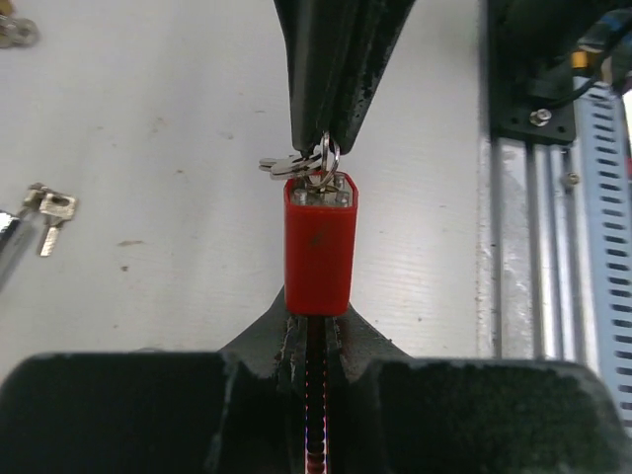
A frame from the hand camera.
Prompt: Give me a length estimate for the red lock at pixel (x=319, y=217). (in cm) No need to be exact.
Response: 3 cm.

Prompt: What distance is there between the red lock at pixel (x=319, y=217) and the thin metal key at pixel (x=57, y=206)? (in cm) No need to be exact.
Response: Somewhere around 22 cm.

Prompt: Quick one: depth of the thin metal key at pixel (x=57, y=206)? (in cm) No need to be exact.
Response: About 24 cm.

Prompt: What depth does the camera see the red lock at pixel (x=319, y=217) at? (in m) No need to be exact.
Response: That's 0.09 m.

